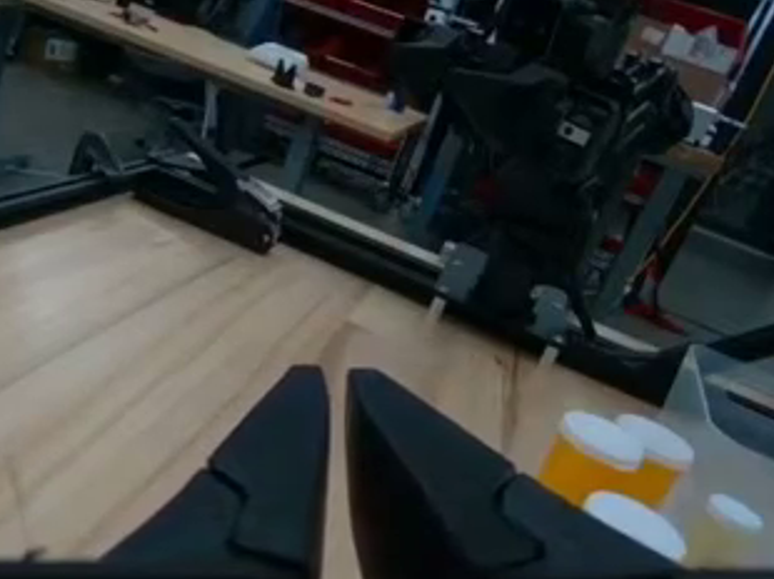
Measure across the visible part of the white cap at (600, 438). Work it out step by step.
True span ~ 4.6 cm
Edge pixels: (562, 419), (640, 458)
Apparent span = sqrt((640 - 562)**2 + (458 - 419)**2) = 87 px
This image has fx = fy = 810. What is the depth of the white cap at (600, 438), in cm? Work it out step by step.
Depth = focal length * true span / apparent span = 810 * 4.6 / 87 = 42.8 cm
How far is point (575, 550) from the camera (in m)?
0.060
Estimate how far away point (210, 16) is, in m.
3.257
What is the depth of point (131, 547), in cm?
6.2
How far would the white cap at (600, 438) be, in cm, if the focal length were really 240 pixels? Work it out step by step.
Depth = focal length * true span / apparent span = 240 * 4.6 / 87 = 12.7 cm
